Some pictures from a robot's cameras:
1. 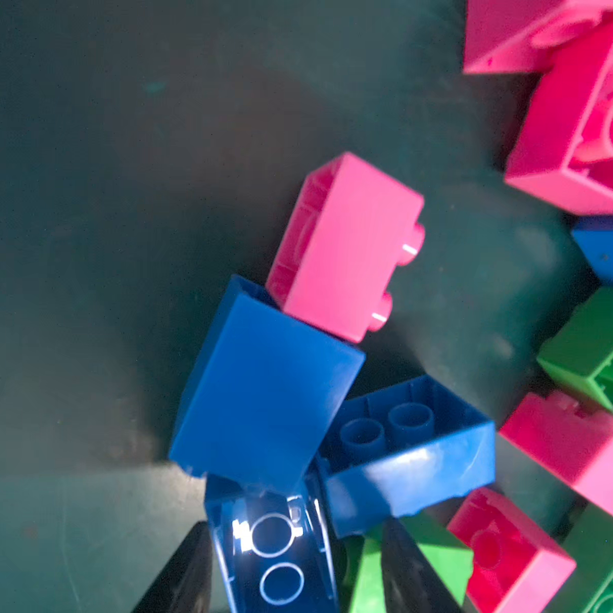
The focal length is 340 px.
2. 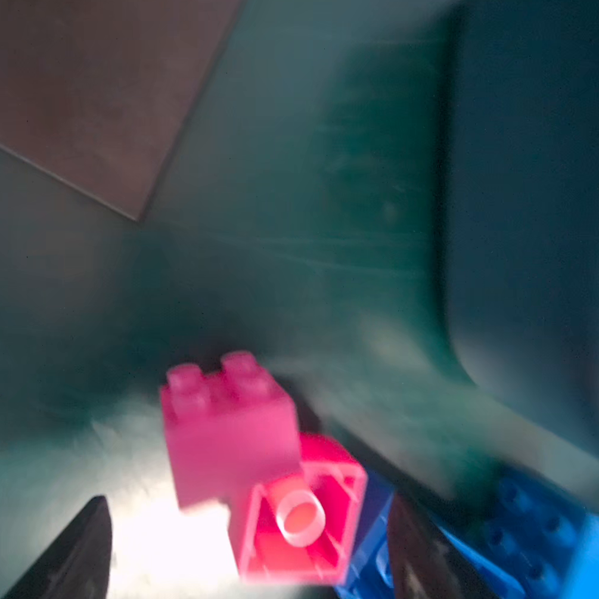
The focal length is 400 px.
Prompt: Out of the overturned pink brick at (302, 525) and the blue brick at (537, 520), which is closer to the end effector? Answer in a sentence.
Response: The answer is the overturned pink brick.

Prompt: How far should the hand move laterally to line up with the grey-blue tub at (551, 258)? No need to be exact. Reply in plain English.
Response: 7 centimeters right to line up with the grey-blue tub at (551, 258).

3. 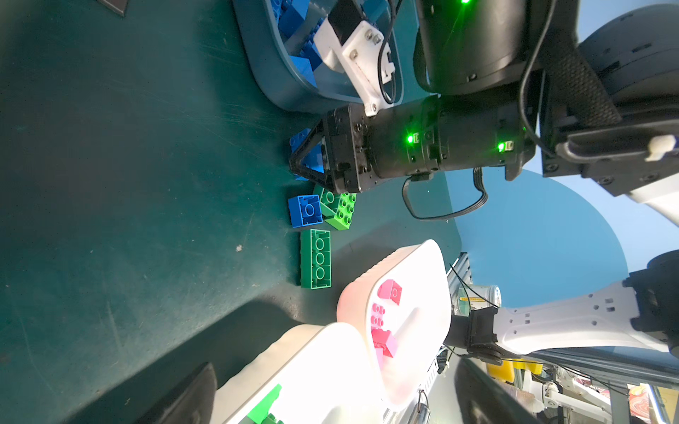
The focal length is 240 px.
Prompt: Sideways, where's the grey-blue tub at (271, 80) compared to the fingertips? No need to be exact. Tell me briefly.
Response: Something like 6 centimeters left.

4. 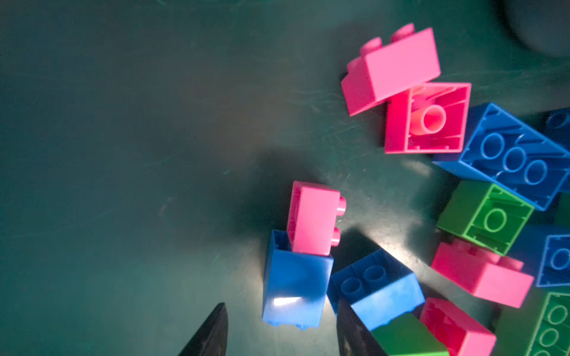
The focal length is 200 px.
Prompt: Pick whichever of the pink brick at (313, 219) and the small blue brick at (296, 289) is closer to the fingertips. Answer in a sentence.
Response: It's the small blue brick that's closer.

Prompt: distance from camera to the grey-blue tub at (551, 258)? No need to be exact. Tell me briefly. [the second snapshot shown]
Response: About 9 centimeters from the camera.

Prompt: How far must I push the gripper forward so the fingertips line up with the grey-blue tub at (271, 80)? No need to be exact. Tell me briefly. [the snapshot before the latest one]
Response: About 21 centimeters along the axis.

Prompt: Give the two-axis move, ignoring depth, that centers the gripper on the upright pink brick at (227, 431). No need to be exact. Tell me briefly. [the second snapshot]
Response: Just 0 centimeters left and 1 centimeter up.

